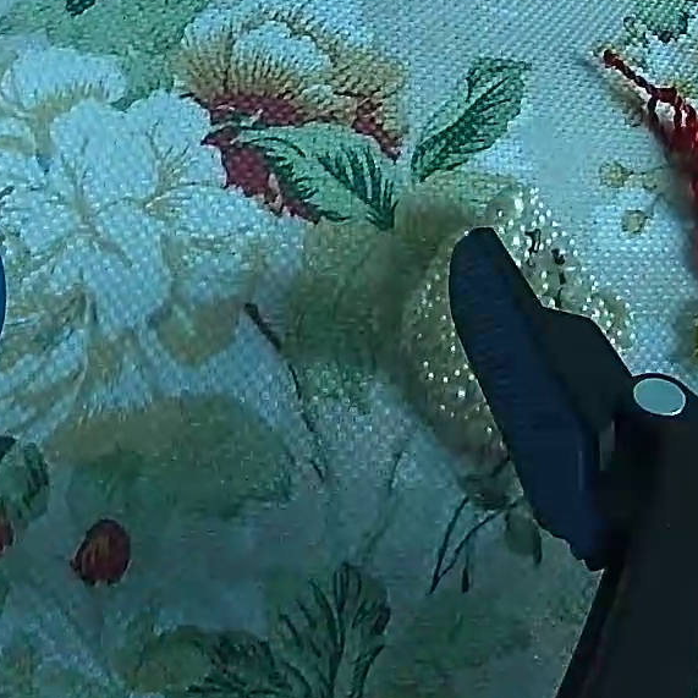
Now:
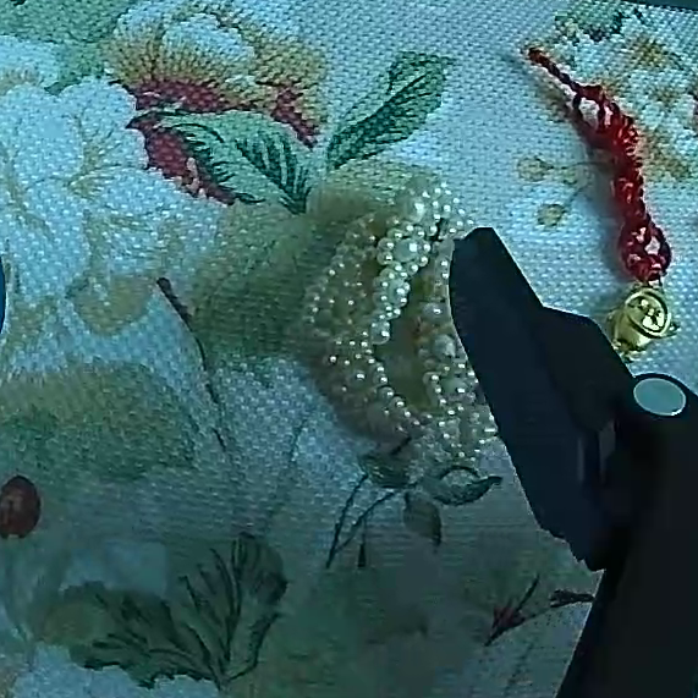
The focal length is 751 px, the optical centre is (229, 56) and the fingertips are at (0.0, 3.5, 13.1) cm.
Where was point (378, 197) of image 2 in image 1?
[465, 209]
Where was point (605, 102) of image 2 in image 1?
[680, 104]
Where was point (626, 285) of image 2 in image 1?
out of view
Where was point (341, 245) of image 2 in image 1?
[433, 260]
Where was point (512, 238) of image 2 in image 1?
[598, 247]
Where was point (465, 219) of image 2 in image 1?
[555, 229]
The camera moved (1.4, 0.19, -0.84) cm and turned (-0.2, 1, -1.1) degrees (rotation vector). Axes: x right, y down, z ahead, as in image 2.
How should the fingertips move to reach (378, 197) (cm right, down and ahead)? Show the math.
Match in image 1: (465, 209)
Lens distortion: too large to triangulate
Depth by eye ≈ 16.1 cm
Right of the camera = (x - centre x) · depth / focal length = (378 - 229) · 16.1 / 751 = 3.2 cm
Down from the camera = (y - centre y) · depth / focal length = (197 - 56) · 16.1 / 751 = 3.0 cm
Offset = (right, down, depth) - fingertips = (3.2, 3.0, 16.1) - (0.0, 3.5, 13.1) = (3.2, -0.5, 3.0) cm
Between the fingers? no
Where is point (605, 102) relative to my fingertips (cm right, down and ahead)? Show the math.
Match in image 1: (680, 104)
Lens distortion: too large to triangulate
Depth by eye ≈ 17.1 cm
Right of the camera ≈ 9.4 cm
Down from the camera ≈ 1.1 cm
Offset = (right, down, depth) - fingertips = (9.4, 1.1, 17.1) - (0.0, 3.5, 13.1) = (9.4, -2.4, 4.0) cm
Between the fingers? no
